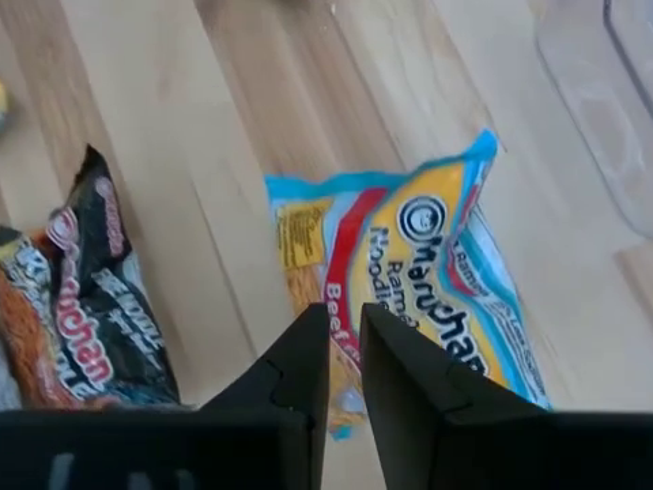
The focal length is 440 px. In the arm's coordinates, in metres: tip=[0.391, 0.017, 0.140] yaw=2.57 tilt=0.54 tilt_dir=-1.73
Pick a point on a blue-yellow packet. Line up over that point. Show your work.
Blue-yellow packet: pixel (421, 287)
Spot straight below the gripper: (378, 313)
Error right in the image ≈ 0.022 m
Error up in the image ≈ 0.013 m
Image right, in the arm's axes = (cos(yaw), sin(yaw)) = (cos(2.57), sin(2.57)) = (-0.841, 0.541)
Image up, in the arm's axes = (-sin(yaw), cos(yaw)) = (-0.541, -0.841)
Move = error right × image right + error up × image up = 0.022 × (-0.841, 0.541) + 0.013 × (-0.541, -0.841) = (-0.026, 0.001) m
Goal = tip + move = (0.391, 0.017) + (-0.026, 0.001) = (0.365, 0.018) m
Distance to move = √((-0.026)² + 0.001²) = 0.026 m
Lined up before moving (within 0.02 m)? 0.026 ≥ 0.02, so no
